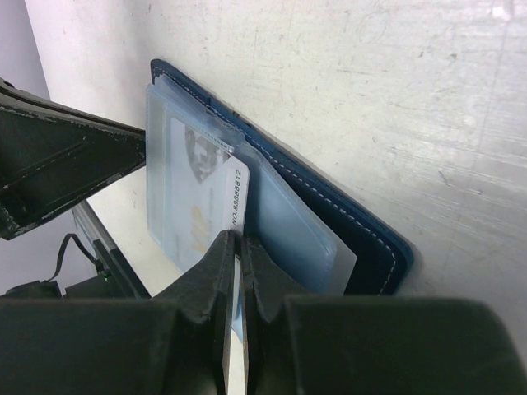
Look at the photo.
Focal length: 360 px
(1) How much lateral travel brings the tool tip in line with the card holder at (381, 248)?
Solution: Best guess: 1.6 inches right.
